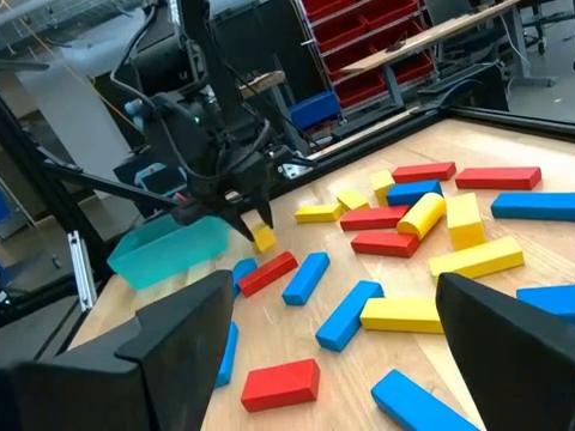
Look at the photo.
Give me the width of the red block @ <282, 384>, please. about 3.1cm
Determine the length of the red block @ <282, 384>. about 6.4cm
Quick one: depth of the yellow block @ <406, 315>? about 31.3cm
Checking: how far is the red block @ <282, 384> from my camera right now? about 30.3cm
